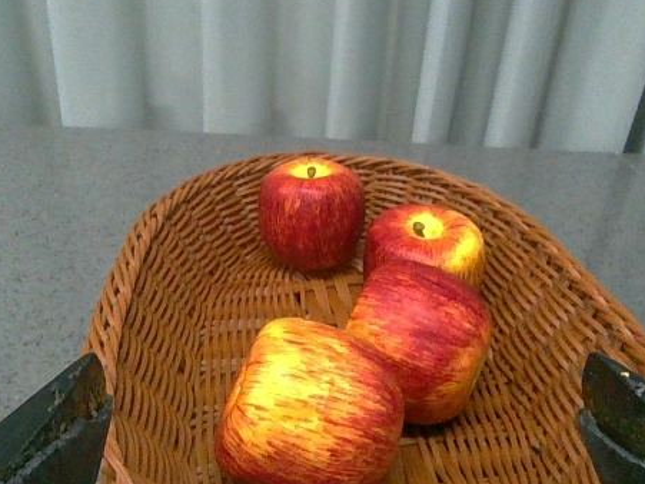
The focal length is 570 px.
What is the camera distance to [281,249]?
0.357 m

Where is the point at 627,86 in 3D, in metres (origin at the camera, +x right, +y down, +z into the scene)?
(0.326, -0.167, 0.633)

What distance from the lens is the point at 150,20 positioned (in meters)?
0.628

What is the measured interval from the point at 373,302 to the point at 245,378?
0.237ft

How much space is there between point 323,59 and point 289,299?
14.61 inches

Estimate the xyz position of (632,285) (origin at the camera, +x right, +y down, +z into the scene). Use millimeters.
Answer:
(221, 31, 421)

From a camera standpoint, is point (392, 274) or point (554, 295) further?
point (554, 295)

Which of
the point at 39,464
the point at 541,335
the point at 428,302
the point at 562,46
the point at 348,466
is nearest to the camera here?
the point at 39,464

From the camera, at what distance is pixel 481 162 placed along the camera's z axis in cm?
62.2

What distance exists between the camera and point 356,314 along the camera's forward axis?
0.833ft

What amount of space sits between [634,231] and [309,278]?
30.0cm

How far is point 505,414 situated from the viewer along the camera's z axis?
28.4 centimetres

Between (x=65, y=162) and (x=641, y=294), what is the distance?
0.512 metres

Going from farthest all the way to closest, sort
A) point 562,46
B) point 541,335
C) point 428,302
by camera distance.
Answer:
point 562,46, point 541,335, point 428,302

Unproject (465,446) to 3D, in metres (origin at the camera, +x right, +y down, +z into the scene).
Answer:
(0.065, 0.093, 0.265)

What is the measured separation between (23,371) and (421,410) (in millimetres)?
212

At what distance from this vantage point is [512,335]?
1.044ft

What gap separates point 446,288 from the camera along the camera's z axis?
0.832ft

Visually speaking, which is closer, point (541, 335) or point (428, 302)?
point (428, 302)

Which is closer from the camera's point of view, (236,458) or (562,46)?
(236,458)

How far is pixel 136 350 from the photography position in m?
0.251

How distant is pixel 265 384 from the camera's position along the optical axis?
19.6 cm

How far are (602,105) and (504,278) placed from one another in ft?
1.331
